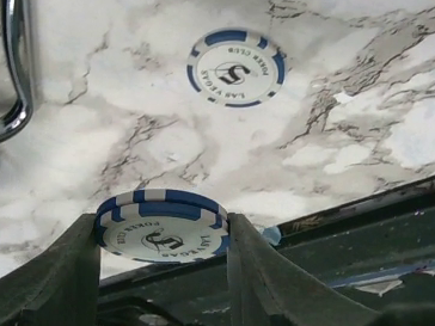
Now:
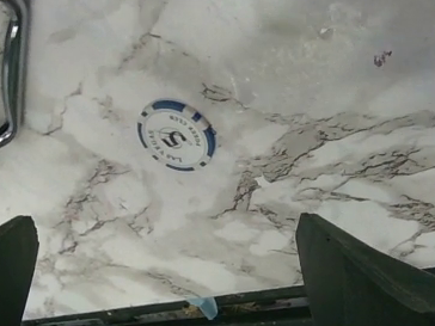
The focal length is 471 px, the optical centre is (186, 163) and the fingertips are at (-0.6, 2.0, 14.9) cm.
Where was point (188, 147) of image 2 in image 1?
[252, 79]
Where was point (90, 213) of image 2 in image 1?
[132, 174]
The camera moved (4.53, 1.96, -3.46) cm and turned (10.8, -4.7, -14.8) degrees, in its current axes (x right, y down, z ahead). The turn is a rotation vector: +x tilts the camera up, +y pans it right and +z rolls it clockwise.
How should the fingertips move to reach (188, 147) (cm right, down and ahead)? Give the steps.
Match in image 1: (252, 79)
Lens distortion: small
With the camera's turn undone = (252, 79) rotated by (-10.8, 4.7, 14.8) degrees = (299, 192)
Shift in x = 299 - 188 = 111 px
Pixels from centre = 299 - 186 = 113 px
Depth = (focal length * move right - pixels from centre * move ahead) / shift = (471 * 4.53 - 113 * (-3.46)) / 111 = (2133.63 - (-390.98)) / 111 = 2524.61 / 111 = 22.7 cm
Right of the camera = (x - centre x) * depth / focal length = (188 - 186) * 22.7 / 471 = 0.1 cm
Down from the camera = (y - centre y) * depth / focal length = (147 - 163) * 22.7 / 471 = -0.8 cm
From the fingertips = (right, down, depth) - fingertips = (0.1, -0.8, 22.7) - (-0.6, 2.0, 14.9) = (0.7, -2.8, 7.8) cm
Is that point where the fingertips would close? no
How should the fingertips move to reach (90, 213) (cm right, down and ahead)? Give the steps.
Match in image 1: (132, 174)
Lens distortion: small
With the camera's turn undone = (132, 174) rotated by (-10.8, 4.7, 14.8) degrees = (157, 253)
Shift in x = 157 - 90 = 67 px
Pixels from centre = 157 - 186 = -29 px
Depth = (focal length * move right - pixels from centre * move ahead) / shift = (471 * 4.53 - (-29) * (-3.46)) / 67 = (2133.63 - 100.34) / 67 = 2033.29 / 67 = 30.3 cm
Right of the camera = (x - centre x) * depth / focal length = (90 - 186) * 30.3 / 471 = -6.2 cm
Down from the camera = (y - centre y) * depth / focal length = (213 - 163) * 30.3 / 471 = 3.2 cm
From the fingertips = (right, down, depth) - fingertips = (-6.2, 3.2, 30.3) - (-0.6, 2.0, 14.9) = (-5.6, 1.2, 15.4) cm
Is that point where the fingertips would close? no
